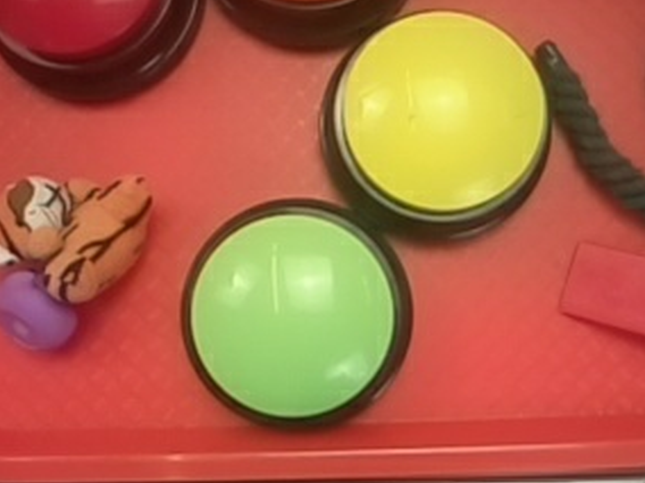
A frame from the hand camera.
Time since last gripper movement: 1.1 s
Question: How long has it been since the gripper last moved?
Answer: 1.1 seconds

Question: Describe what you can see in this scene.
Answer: Several round, domed buttons with black rims sit on a red surface, including a green one and a yellow one, with others partly cut off at the top. On the left is a small orange toy with black stripes next to a shiny purple object. On the right are a dark twisted, rope-like item and part of a red block.

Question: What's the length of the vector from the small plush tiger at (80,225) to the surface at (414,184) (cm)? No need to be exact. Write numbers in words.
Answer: twelve centimetres

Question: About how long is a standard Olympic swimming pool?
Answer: 50 metres

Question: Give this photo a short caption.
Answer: Colourful buttons and toys on a red tray

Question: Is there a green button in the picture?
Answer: Yes, there is.

